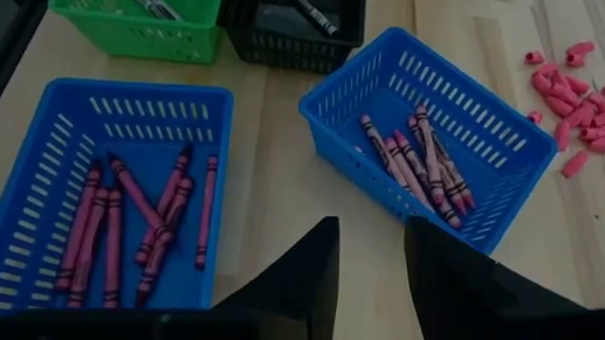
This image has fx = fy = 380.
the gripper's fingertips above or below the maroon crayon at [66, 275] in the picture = above
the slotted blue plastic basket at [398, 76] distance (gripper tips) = 0.23m
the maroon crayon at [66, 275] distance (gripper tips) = 0.22m
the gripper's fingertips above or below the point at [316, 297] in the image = above
